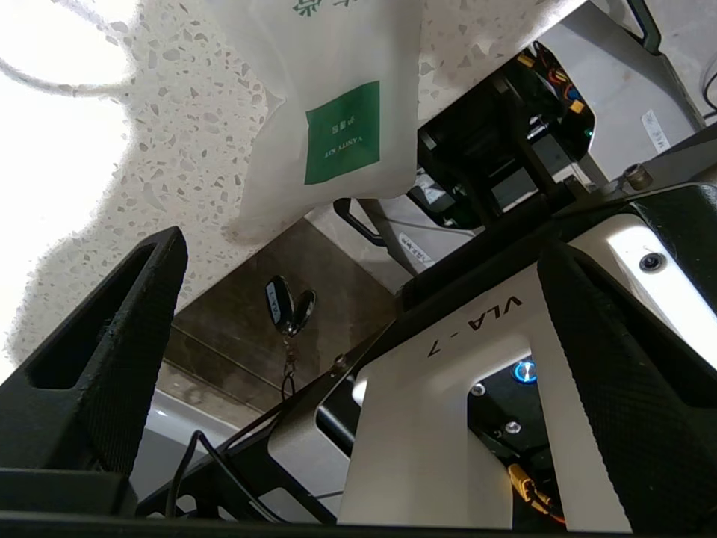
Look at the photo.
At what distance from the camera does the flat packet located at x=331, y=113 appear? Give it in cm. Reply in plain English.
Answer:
The estimated depth of the flat packet located at x=331, y=113 from the camera is 14.9cm.
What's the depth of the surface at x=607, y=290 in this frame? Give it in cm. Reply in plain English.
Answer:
Relative to the camera, the surface at x=607, y=290 sits at a depth of 10.5cm.
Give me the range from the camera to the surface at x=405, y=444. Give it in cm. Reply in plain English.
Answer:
Measured from the camera, the surface at x=405, y=444 is 22.7cm away.
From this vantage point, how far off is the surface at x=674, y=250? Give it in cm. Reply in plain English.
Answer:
The camera is separated from the surface at x=674, y=250 by 25.4cm.
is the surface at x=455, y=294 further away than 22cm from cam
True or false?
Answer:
true
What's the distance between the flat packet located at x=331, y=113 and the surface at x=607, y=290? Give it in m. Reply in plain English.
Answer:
The actual distance between the flat packet located at x=331, y=113 and the surface at x=607, y=290 is close to 0.091m.
